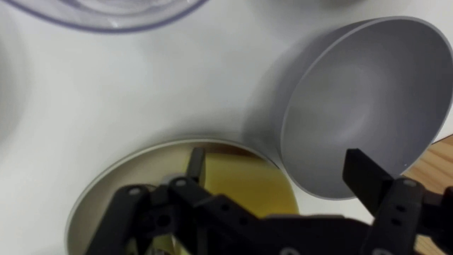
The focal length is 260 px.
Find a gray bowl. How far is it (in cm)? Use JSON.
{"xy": [367, 103], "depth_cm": 29.7}
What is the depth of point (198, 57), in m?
0.238
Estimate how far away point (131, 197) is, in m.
0.103
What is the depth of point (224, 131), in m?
0.278
